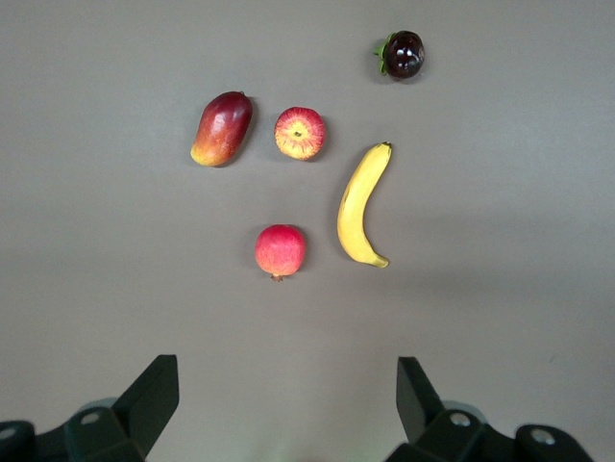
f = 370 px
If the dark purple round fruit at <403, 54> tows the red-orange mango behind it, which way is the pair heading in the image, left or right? right
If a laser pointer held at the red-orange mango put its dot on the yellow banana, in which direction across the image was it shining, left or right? right
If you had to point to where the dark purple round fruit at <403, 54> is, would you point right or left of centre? right
